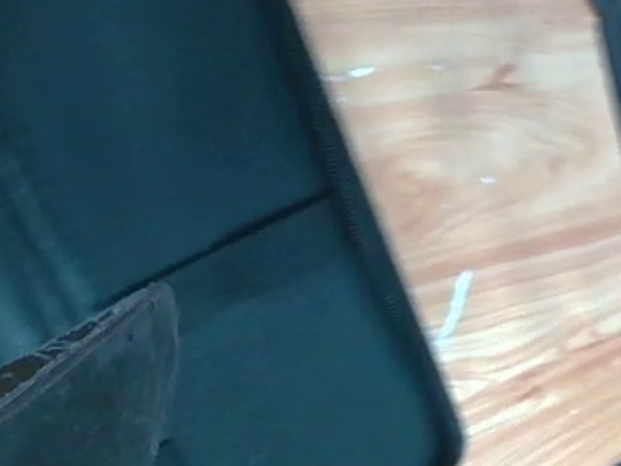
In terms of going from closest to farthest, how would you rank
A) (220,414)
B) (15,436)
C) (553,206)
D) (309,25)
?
(15,436)
(220,414)
(309,25)
(553,206)

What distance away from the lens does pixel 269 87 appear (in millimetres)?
262

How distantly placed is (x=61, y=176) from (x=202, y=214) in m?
0.041

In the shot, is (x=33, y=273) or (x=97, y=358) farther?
(x=33, y=273)

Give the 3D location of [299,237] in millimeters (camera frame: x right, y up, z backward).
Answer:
(-2, -1, -275)

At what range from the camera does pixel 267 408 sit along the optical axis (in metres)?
0.289

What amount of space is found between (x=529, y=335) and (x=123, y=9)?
0.234 meters

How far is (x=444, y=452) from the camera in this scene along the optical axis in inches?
12.25

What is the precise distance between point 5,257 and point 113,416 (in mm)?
140

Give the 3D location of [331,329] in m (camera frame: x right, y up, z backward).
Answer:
(0.008, -0.031, -0.286)

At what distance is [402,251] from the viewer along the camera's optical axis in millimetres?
344

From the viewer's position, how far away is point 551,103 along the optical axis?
38.5cm

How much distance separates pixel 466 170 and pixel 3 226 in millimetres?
186

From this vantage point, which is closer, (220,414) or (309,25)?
(220,414)

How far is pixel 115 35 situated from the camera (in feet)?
0.814

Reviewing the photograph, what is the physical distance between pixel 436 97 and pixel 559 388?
15.6cm

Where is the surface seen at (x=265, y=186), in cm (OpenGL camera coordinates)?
(-1.3, 1.4, -27.0)

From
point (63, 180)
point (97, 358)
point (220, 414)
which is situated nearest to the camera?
point (97, 358)

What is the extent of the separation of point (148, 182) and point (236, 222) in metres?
0.029

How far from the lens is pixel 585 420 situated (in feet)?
1.371

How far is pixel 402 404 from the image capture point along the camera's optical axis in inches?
11.83

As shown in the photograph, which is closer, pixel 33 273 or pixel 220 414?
pixel 33 273

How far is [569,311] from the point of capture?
1.327 feet
